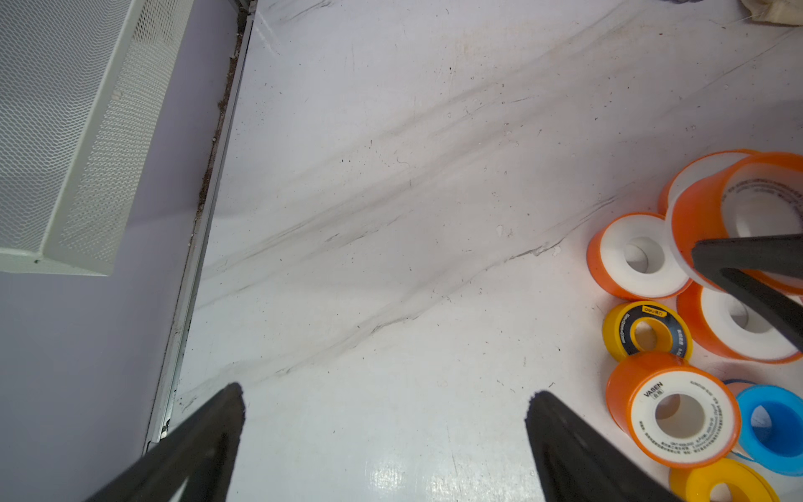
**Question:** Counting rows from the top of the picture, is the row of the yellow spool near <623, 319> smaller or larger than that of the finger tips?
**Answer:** Smaller

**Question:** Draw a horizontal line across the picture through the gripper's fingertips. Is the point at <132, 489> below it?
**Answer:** Yes

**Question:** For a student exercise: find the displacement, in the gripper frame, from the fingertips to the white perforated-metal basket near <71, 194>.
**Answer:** 176 millimeters left, then 43 millimeters up, then 86 millimeters forward

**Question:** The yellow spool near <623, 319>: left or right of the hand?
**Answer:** Right

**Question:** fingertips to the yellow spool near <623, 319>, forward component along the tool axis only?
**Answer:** ~124 millimeters

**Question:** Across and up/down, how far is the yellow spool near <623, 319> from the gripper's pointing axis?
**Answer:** 193 millimeters right, then 71 millimeters down

